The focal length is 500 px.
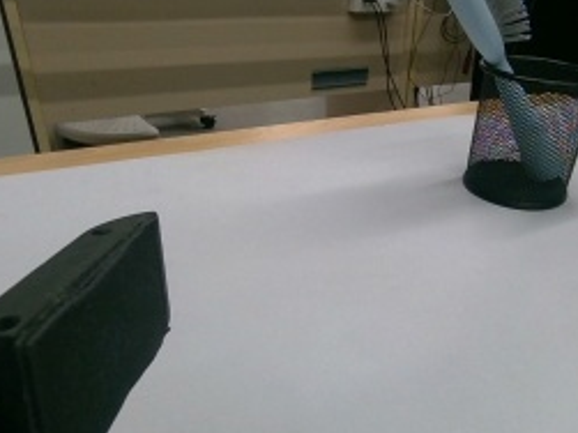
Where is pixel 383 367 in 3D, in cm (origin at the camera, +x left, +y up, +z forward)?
(-4.4, -6.9, 22.8)

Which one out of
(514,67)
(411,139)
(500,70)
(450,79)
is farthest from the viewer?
(450,79)

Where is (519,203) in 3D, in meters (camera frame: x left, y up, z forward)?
(-0.174, 0.009, 0.359)

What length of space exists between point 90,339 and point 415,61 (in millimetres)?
1801

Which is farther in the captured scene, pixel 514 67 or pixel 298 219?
pixel 514 67

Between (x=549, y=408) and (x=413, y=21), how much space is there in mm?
1637

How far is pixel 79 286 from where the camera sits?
2.83 inches

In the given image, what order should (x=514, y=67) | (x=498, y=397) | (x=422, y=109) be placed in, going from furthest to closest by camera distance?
(x=422, y=109)
(x=514, y=67)
(x=498, y=397)

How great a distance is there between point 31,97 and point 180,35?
1.346 ft

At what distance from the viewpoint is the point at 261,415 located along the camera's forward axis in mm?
207

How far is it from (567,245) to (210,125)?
2033 millimetres

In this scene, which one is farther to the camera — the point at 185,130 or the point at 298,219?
the point at 185,130

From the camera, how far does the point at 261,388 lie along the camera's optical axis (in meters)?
0.220

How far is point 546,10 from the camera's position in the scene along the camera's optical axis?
1.375m

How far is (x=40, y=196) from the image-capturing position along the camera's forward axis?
0.376 m

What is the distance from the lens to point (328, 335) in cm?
24.8

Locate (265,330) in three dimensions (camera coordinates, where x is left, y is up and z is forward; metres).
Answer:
(0.011, -0.056, 0.251)

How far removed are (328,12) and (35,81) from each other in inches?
32.69

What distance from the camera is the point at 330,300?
270mm

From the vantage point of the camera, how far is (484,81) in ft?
1.155

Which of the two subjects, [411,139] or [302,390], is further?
[411,139]

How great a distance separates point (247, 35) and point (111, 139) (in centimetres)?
76.6

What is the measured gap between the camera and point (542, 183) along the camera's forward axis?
0.353m
